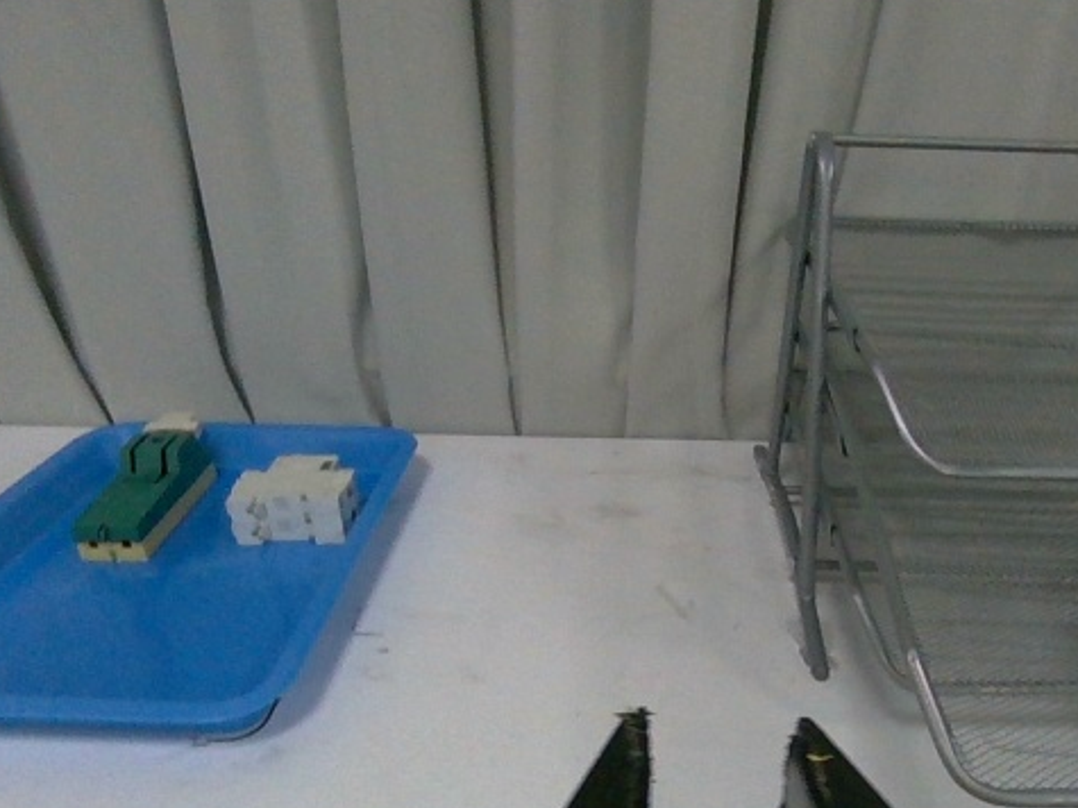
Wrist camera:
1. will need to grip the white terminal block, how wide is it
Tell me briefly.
Maybe 8.2 cm.
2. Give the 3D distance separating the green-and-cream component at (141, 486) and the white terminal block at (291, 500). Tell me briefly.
approx 11.6 cm
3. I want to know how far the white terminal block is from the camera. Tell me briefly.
The depth is 59.2 cm.
